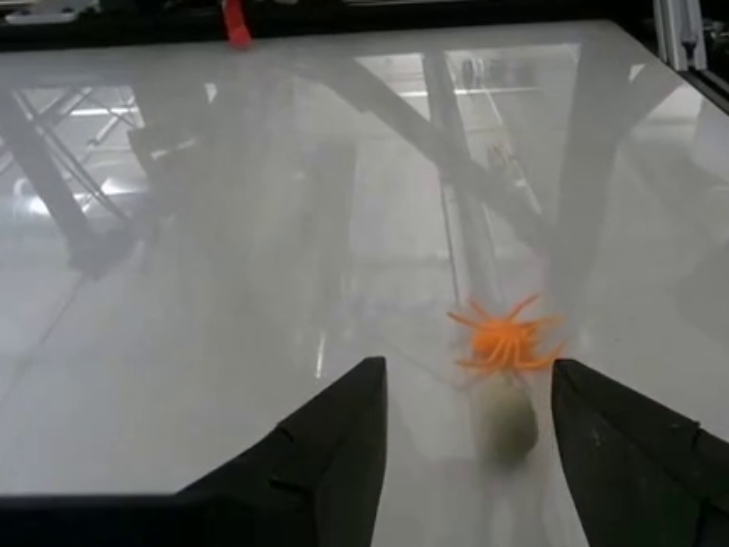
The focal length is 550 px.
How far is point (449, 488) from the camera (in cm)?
12.6
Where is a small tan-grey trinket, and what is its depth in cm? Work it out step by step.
Location: (505, 421)
Endpoints: (475, 425), (536, 418)
Apparent span = sqrt((536 - 475)^2 + (425 - 418)^2) = 61 px
Physical span ≈ 1.6 cm
Depth = focal length * physical span / apparent span = 550 * 1.6 / 61 = 14.4 cm
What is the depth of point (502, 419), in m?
0.140
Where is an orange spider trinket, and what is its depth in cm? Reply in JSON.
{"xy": [505, 336], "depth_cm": 16.2}
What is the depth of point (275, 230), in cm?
20.9
